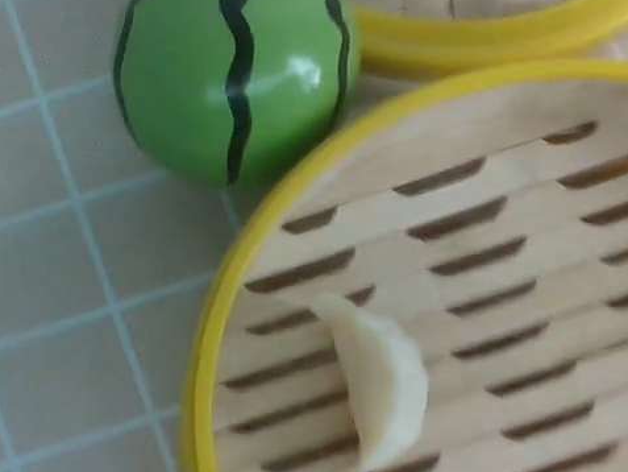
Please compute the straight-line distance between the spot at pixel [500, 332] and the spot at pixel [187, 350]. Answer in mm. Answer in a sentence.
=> They're about 100 millimetres apart.
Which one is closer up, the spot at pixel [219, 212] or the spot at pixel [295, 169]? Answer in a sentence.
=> The closer one is the spot at pixel [295, 169].
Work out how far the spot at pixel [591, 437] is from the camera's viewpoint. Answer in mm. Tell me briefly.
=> Maybe 374 millimetres.
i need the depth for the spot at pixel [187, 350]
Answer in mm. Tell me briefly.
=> 396 millimetres from the camera.
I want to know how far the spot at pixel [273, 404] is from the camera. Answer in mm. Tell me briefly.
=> Estimated at 366 millimetres.
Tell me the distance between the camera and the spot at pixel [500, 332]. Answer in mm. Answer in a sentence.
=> It's 383 millimetres away.
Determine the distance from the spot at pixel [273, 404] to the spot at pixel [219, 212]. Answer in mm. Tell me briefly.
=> Looks like 76 millimetres.
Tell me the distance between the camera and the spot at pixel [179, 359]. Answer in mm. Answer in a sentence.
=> It's 395 millimetres away.
